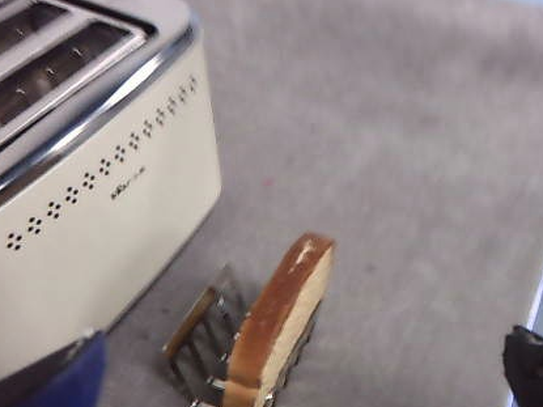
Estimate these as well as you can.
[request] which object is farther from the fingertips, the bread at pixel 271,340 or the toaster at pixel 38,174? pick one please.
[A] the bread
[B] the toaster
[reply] B
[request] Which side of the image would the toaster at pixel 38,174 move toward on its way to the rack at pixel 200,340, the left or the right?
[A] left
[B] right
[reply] B
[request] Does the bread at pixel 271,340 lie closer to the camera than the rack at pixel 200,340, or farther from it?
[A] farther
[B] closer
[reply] B
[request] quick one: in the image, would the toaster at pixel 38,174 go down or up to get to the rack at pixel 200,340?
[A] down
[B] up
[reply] A
